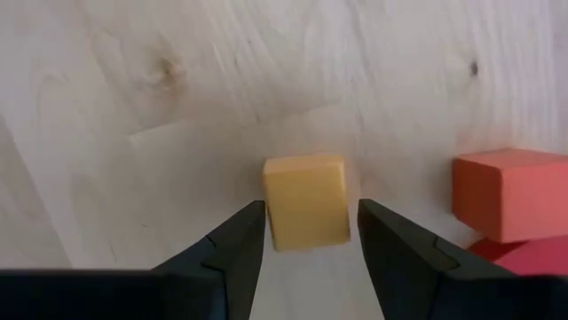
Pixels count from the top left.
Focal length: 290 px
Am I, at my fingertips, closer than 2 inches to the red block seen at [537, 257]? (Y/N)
N
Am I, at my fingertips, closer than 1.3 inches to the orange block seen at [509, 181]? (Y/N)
N
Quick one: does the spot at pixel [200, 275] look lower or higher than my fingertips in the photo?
lower
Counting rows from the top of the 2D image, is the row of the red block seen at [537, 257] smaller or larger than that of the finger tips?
larger
